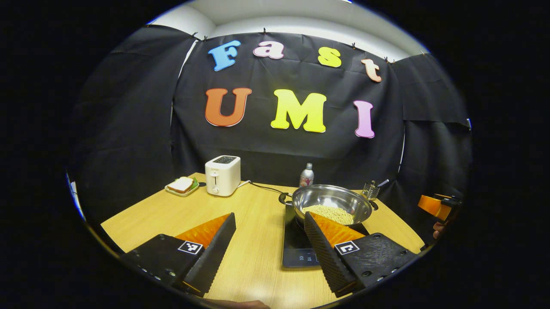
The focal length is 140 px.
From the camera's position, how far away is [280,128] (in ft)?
2.695

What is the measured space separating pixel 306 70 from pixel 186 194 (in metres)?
1.086

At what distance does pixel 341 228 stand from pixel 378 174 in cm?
95.0

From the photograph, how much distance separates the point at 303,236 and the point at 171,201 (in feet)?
1.648

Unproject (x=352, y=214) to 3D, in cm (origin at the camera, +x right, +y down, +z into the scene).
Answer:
(25.1, 20.9, 35.3)

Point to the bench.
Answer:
[163,214]

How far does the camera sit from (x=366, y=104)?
73.7 cm

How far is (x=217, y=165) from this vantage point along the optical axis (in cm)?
52.5

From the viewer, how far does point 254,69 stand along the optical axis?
0.746 m

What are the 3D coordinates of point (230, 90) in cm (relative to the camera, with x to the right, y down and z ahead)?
(-28.6, -49.1, 76.1)

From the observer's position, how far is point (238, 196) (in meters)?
0.566

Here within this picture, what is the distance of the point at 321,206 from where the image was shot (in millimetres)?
424

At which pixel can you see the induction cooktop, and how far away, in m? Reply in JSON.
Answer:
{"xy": [294, 244], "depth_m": 0.269}

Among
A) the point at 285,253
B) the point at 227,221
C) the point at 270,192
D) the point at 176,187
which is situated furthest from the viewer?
the point at 270,192

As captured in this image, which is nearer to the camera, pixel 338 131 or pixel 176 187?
pixel 176 187

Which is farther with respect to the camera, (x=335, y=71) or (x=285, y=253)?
(x=335, y=71)

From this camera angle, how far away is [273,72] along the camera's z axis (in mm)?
754

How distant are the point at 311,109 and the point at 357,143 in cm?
39.2

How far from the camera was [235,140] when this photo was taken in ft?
2.676
